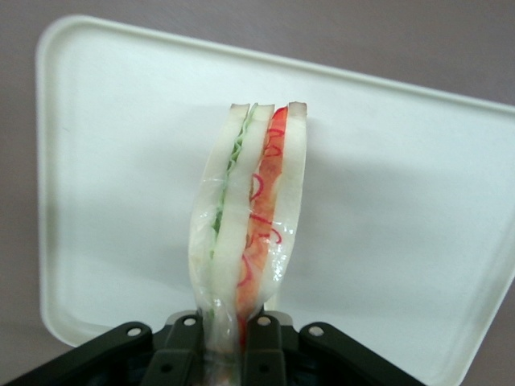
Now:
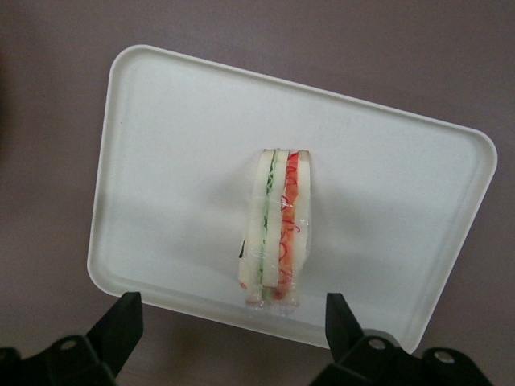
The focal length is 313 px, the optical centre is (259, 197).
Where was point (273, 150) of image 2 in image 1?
moved
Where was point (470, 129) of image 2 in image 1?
out of view
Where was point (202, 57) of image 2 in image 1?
[169, 31]
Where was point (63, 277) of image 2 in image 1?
[15, 328]
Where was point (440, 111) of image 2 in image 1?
[495, 90]
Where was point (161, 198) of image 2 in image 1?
[131, 224]
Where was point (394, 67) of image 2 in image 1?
[434, 32]
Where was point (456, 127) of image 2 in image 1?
out of view
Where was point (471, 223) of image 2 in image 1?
out of view
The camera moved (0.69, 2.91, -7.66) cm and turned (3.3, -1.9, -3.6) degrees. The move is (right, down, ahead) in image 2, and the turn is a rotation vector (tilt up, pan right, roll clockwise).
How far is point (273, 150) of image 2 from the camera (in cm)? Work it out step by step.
Same point in image 1: it moved, so can't triangulate
Depth ~ 29.9 cm
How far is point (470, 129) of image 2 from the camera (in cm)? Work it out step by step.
Same point in image 1: out of view, so can't triangulate
Depth ~ 29.5 cm
